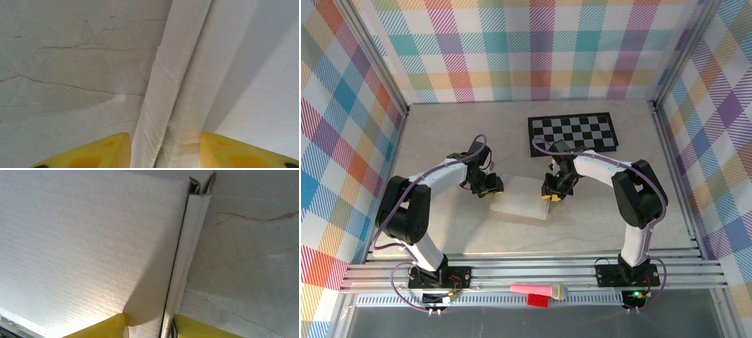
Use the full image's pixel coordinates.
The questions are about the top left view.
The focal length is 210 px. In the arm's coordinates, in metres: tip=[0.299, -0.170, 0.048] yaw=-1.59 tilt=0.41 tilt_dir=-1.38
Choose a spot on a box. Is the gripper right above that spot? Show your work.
Box: at (259, 71)
Going straight down, the gripper lands at: (151, 122)
Offset right in the picture ≈ 0.083 m
Offset up in the picture ≈ 0.012 m
Picture right, in the arm's axes = (cos(yaw), sin(yaw)) = (cos(-1.59), sin(-1.59)) = (-0.019, -1.000)
Picture up, in the arm's axes = (-sin(yaw), cos(yaw)) = (1.000, -0.019)
Move = offset right * picture right + offset up * picture up = 0.083 * (-0.019, -1.000) + 0.012 * (1.000, -0.019) = (0.010, -0.083) m
New position = tip + move = (0.299, -0.170) + (0.010, -0.083) = (0.309, -0.253) m
Distance to move = sqrt(0.010^2 + (-0.083)^2) = 0.084 m
Lined up (within 0.02 m)? 0.084 >= 0.02, so no
